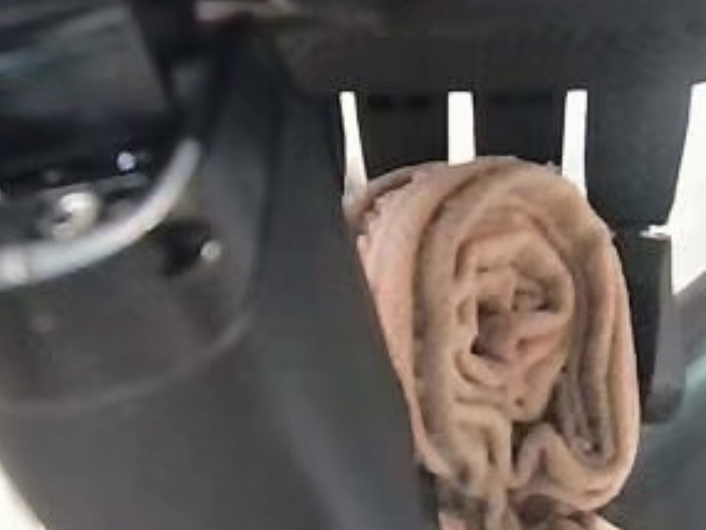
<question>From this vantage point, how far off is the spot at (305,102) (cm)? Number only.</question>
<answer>7.2</answer>
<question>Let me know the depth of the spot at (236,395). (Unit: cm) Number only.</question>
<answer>6.4</answer>
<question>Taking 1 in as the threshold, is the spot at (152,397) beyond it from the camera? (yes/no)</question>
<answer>yes</answer>
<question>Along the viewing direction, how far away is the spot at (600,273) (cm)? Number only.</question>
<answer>9.9</answer>
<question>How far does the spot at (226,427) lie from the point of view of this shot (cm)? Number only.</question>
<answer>6.6</answer>
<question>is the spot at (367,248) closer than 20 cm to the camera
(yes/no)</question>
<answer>yes</answer>
